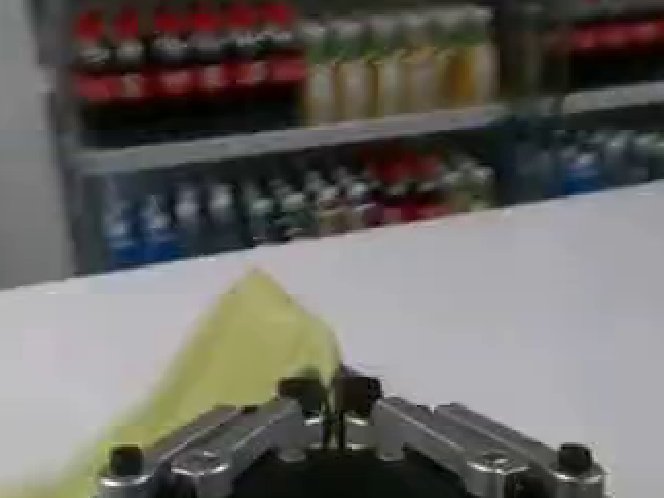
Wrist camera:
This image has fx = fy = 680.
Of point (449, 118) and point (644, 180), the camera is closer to point (449, 118).
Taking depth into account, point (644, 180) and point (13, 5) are 1.60 m apart.
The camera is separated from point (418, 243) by 0.65 m.
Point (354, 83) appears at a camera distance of 1.38 m.
